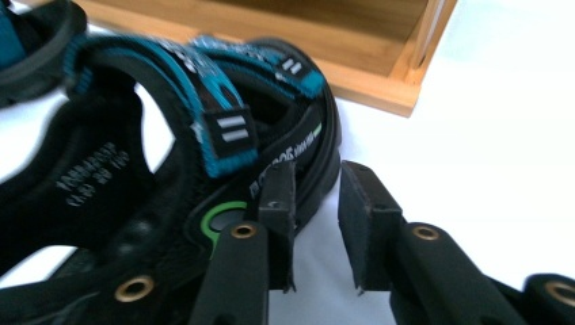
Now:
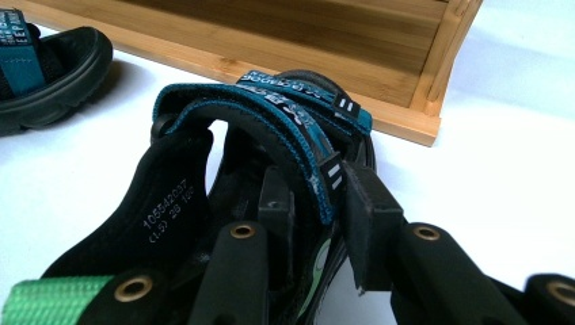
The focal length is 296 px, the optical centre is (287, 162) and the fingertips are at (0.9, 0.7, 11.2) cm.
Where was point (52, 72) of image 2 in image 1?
[31, 43]
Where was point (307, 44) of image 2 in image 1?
[289, 14]
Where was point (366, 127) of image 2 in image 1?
[313, 91]
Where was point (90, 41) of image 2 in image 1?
[62, 9]
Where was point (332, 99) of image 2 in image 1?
[277, 60]
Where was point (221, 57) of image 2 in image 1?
[198, 30]
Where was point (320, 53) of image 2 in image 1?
[302, 23]
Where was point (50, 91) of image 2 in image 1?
[30, 62]
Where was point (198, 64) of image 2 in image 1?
[174, 38]
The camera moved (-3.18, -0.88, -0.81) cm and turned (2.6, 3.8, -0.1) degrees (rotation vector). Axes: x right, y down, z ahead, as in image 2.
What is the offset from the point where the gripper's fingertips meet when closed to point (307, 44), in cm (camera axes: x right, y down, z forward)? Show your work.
Same point in image 1: (289, 14)
Lens distortion: small
Without the rotation = (289, 14) rotated by (-2.6, -3.8, 0.1) degrees = (270, 30)
Parallax in x = 270 - 307 = -37 px
Pixels from centre = 270 - 287 = -17 px
Depth = (focal length * move right - pixels from centre * move ahead) / parallax = (296 * (-3.18) - (-17) * (-0.81)) / (-37) = (-941.28 - 13.77) / (-37) = -955.05 / (-37) = 25.8 cm
Right of the camera = (x - centre x) * depth / focal length = (307 - 287) * 25.8 / 296 = 1.7 cm
Down from the camera = (y - centre y) * depth / focal length = (44 - 162) * 25.8 / 296 = -10.3 cm
Offset = (right, down, depth) - fingertips = (1.7, -10.3, 25.8) - (0.9, 0.7, 11.2) = (0.8, -11.0, 14.6) cm
Between the fingers? no
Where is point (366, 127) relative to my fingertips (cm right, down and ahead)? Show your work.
Same point in image 1: (313, 91)
Lens distortion: small
Without the rotation = (313, 91) rotated by (-2.6, -3.8, 0.1) degrees = (293, 105)
Parallax in x = 293 - 366 = -73 px
Pixels from centre = 293 - 287 = 6 px
Depth = (focal length * move right - pixels from centre * move ahead) / parallax = (296 * (-3.18) - 6 * (-0.81)) / (-73) = (-941.28 - (-4.86)) / (-73) = -936.42 / (-73) = 12.8 cm
Right of the camera = (x - centre x) * depth / focal length = (366 - 287) * 12.8 / 296 = 3.4 cm
Down from the camera = (y - centre y) * depth / focal length = (127 - 162) * 12.8 / 296 = -1.5 cm
Offset = (right, down, depth) - fingertips = (3.4, -1.5, 12.8) - (0.9, 0.7, 11.2) = (2.5, -2.2, 1.6) cm
Between the fingers? no
